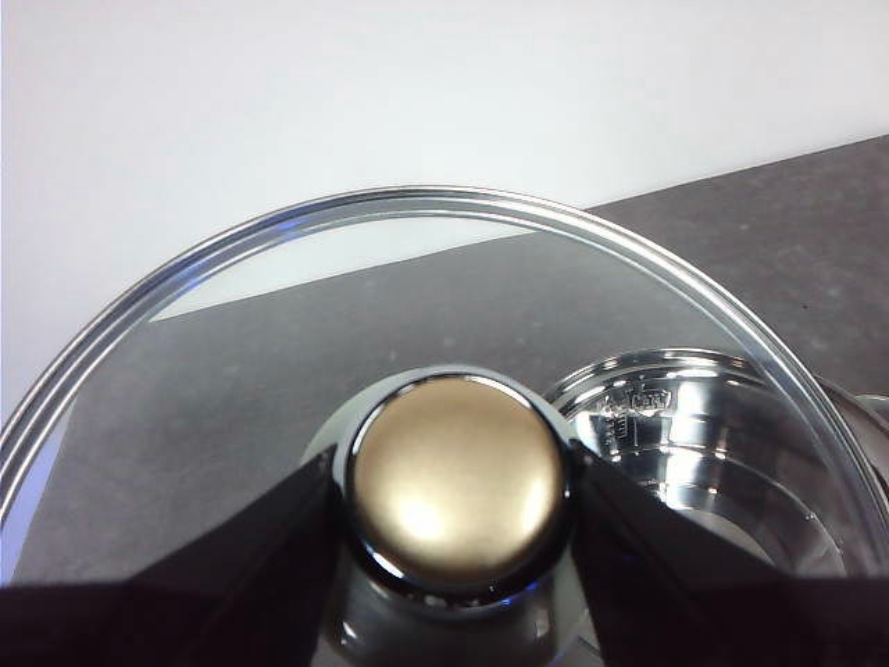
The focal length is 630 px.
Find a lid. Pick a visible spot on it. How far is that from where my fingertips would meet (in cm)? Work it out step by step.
Where the fingertips would meet: pixel (459, 485), depth ≈ 12.3 cm
Lid: pixel (189, 399), depth ≈ 71.0 cm
Ahead = object depth - fingertip depth = 71.0 - 12.3 = 58.7 cm
Right of the fingertips ≈ -29.8 cm
Down from the fingertips ≈ 4.3 cm
Total distance = √(ahead² + right² + down²) = √(58.7² + (-29.8)² + 4.3²) = 66.0 cm
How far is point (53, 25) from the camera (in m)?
0.62
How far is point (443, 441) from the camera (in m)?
0.11
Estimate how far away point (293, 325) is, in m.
0.79
